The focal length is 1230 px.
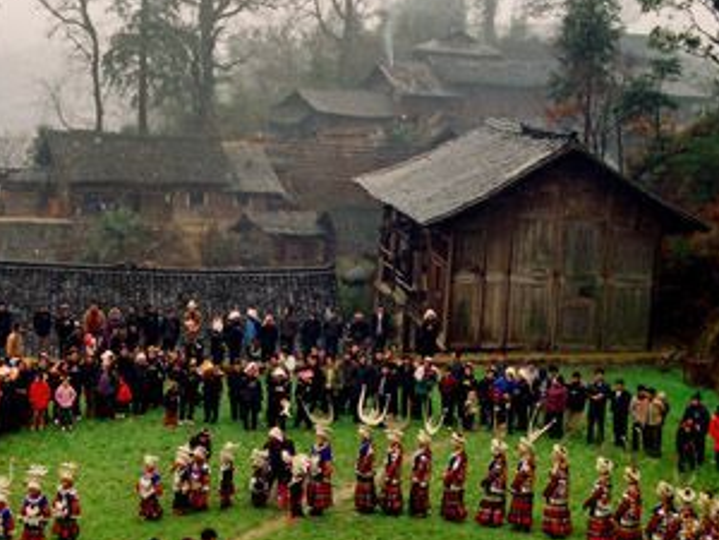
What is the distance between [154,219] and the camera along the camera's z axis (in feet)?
182

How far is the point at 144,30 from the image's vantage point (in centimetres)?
6078

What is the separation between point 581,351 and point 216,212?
27231 mm

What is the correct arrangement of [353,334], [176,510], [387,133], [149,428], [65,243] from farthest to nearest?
[387,133]
[65,243]
[353,334]
[149,428]
[176,510]

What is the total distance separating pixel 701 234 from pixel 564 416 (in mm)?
13603

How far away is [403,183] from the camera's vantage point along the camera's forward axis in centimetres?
3766

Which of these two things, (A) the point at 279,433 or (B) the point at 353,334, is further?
(B) the point at 353,334

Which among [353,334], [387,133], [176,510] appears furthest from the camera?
[387,133]

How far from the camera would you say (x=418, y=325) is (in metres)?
33.6

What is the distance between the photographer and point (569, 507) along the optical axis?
20127 millimetres

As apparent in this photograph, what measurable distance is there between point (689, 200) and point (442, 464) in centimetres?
2005

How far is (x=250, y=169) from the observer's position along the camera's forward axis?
194ft

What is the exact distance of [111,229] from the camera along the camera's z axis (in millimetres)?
50383

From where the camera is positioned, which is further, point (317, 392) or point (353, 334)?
point (353, 334)

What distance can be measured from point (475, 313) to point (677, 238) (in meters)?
6.87

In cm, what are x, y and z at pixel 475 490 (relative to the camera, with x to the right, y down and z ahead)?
(204, 389, 2164)

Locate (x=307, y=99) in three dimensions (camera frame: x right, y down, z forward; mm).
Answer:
(-2807, -9177, 66208)

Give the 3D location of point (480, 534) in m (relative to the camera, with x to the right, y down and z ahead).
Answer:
(1.94, 4.24, 19.72)

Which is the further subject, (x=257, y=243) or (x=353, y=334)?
(x=257, y=243)

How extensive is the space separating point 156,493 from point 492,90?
53.5 metres

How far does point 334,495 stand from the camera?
21381 mm

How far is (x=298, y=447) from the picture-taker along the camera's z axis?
77.9 ft

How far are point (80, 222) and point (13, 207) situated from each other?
16.7ft
